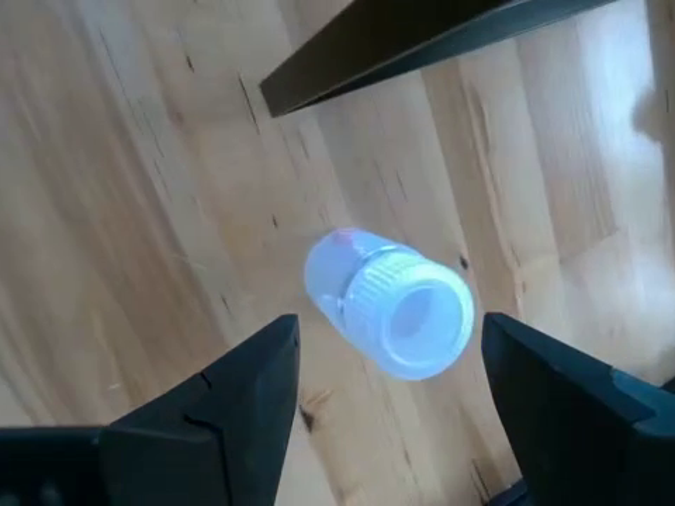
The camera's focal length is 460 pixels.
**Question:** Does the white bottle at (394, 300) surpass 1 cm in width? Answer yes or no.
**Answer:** yes

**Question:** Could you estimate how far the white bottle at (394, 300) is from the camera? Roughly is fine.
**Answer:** approximately 11 cm

